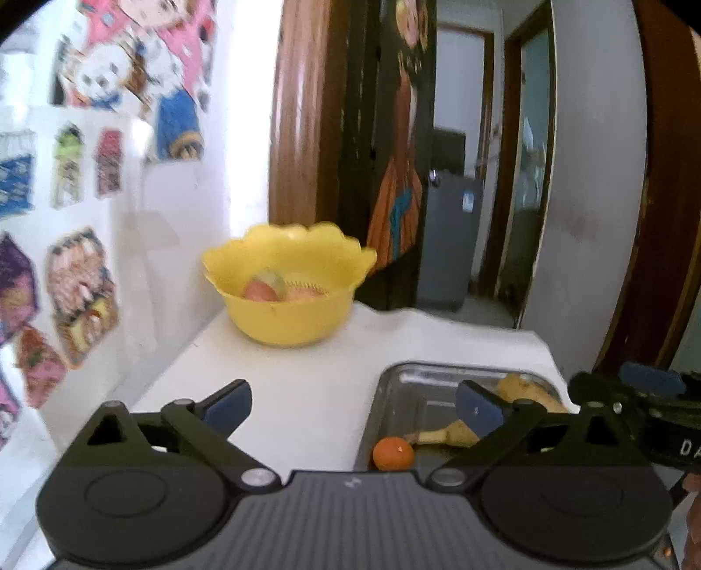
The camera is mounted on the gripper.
Question: Which is the closer of the two, the spot at (584,186) or the spot at (114,305)?
Answer: The spot at (114,305)

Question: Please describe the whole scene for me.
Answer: A white table stands beside a white wall covered with colorful pictures, with a yellow wavy-edged bowl at the back and a dark tray holding a round orange item and some tan pieces. Black gripper parts with blue pads fill the bottom of the view. Behind the table are brown door frames, a hanging cloth and a grey appliance that looks like a fridge.

Question: Which is the more distant of the spot at (245,439) and the spot at (540,68)?
Answer: The spot at (540,68)

Question: Next: the spot at (462,245) or the shiny metal tray at (442,382), which is closer to the camera?
Answer: The shiny metal tray at (442,382)

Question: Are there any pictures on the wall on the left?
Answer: Yes, colorful cartoon-style pictures are on the white wall on the left.

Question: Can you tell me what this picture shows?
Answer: A black gripper reaches over a white tabletop that holds a yellow scalloped bowl and a dark grey tray with a few food-like items in it.

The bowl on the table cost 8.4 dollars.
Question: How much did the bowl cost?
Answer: 8.4 dollars

Question: Which object, the spot at (509,58) or the round orange at (393,453), has more distance to the camera?
Answer: The spot at (509,58)

